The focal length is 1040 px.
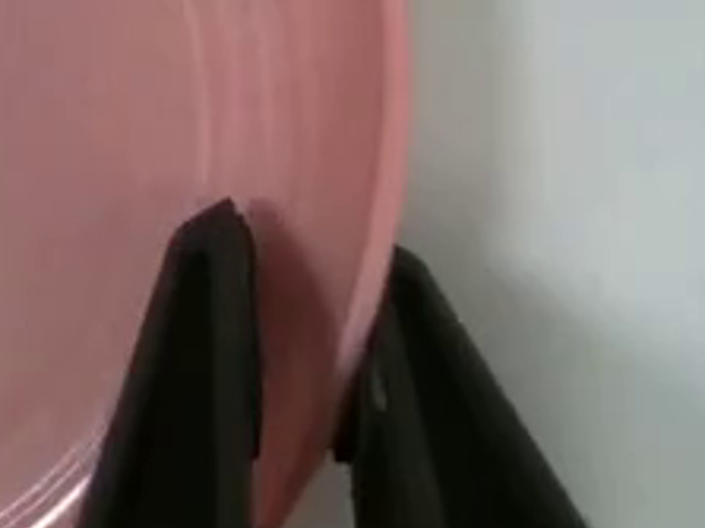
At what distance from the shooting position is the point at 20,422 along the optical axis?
132 millimetres

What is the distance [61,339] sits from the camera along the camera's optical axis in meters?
0.132

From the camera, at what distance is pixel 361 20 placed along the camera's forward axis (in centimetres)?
11.5

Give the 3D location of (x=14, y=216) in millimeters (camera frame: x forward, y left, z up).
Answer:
(131, 45, 6)

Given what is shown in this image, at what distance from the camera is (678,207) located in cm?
13.8

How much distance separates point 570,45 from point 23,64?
2.81 inches

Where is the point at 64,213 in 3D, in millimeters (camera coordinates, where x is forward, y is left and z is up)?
(131, 38, 7)

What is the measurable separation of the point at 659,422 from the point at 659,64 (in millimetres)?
47

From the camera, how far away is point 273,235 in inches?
4.87

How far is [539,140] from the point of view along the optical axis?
13.9 cm

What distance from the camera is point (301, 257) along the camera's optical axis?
120 mm

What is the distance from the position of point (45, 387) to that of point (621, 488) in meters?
0.077

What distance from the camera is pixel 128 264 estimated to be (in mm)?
131

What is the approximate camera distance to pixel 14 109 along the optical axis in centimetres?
13.1

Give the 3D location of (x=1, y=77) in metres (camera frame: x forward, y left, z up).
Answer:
(0.131, 0.046, 0.024)

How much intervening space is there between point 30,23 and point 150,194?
2.8 centimetres

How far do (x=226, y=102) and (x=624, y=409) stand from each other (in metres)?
0.066
